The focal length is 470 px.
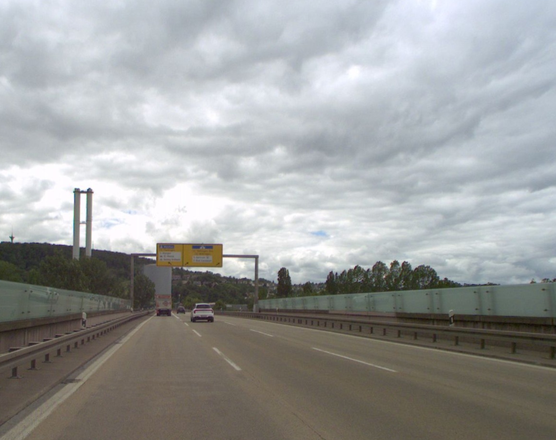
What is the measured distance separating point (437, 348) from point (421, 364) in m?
4.49

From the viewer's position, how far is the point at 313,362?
1267 centimetres

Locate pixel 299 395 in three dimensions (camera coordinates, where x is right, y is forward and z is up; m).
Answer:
(0.34, 7.89, -2.91)

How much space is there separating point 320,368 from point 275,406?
15.0 ft

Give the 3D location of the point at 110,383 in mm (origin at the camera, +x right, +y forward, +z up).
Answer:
(-3224, 8286, -3091)

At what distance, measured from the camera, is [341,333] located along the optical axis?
24683mm

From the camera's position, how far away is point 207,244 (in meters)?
56.4

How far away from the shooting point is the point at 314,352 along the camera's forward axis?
1530cm

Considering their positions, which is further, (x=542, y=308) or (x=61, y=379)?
(x=542, y=308)

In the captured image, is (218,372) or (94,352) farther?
(94,352)

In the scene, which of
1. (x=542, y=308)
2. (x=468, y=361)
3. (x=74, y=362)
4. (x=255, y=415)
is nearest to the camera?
(x=255, y=415)

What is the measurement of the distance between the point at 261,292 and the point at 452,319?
4607cm

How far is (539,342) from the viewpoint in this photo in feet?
46.2

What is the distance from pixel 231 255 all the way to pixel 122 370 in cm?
4706

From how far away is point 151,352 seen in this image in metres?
14.3

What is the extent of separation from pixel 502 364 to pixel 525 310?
4.37 meters

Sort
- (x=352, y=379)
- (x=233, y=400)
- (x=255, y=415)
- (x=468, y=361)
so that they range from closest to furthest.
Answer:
(x=255, y=415), (x=233, y=400), (x=352, y=379), (x=468, y=361)

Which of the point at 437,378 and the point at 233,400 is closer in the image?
the point at 233,400

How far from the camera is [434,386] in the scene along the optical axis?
9.29 meters

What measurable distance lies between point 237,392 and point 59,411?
3201mm

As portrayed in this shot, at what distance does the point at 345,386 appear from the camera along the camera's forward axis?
8946 millimetres

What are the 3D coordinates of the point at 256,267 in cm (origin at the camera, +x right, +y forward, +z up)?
(-301, 5753, -551)

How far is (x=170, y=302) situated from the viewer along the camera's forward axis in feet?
238
